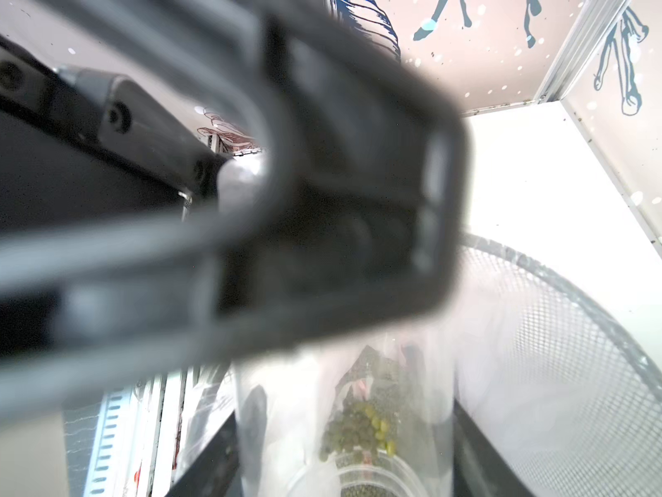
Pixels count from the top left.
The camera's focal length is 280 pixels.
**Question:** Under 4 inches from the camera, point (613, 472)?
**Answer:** no

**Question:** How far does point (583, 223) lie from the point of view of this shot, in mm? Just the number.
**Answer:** 429

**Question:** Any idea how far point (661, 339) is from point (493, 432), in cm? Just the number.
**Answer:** 30.7

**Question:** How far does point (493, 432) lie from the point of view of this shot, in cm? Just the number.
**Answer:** 26.4

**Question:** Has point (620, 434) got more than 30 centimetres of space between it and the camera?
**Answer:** no

